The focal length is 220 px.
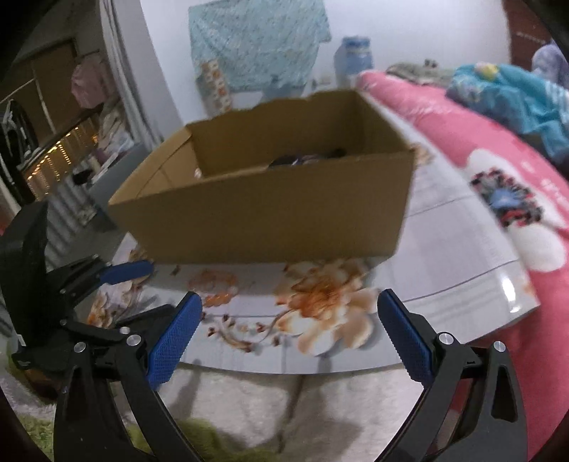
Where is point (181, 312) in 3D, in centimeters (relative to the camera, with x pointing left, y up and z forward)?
(4.9, -3.5, 8.5)

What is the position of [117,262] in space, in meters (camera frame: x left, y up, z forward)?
(0.295, -0.048, 0.283)

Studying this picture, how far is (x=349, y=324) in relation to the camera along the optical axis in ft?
0.55

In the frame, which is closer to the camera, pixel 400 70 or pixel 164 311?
pixel 164 311

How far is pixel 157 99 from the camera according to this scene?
131.7cm

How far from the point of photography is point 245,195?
0.507 ft

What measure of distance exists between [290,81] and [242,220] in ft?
6.91

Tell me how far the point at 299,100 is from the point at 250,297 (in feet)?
0.92

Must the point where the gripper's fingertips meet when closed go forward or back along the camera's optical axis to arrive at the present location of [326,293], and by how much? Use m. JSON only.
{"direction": "forward", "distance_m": 0.063}

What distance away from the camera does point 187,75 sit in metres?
1.50

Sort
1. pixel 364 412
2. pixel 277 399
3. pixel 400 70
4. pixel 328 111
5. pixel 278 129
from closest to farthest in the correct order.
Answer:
1. pixel 364 412
2. pixel 277 399
3. pixel 328 111
4. pixel 278 129
5. pixel 400 70

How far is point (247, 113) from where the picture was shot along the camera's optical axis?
0.30m

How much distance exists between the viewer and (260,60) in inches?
62.41

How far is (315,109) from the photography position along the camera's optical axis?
0.29m

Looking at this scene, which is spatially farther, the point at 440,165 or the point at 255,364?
the point at 440,165

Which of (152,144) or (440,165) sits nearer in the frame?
(440,165)

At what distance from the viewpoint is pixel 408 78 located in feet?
1.85

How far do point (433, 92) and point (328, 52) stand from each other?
1608 mm

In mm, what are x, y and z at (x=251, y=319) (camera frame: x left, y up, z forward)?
(36, -79, 188)

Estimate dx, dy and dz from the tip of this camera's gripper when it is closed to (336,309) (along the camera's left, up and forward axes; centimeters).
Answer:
(-3.8, -2.9, 5.0)

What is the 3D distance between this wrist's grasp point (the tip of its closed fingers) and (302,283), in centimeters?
7.6

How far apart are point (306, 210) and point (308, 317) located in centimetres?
9.2

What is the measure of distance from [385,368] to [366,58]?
6.918 ft

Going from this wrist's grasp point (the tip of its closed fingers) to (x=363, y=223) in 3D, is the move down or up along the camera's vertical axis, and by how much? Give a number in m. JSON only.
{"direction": "up", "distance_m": 0.045}

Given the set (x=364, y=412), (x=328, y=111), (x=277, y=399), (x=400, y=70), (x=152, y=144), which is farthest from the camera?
(x=152, y=144)

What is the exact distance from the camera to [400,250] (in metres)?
0.20

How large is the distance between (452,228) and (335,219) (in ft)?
0.45
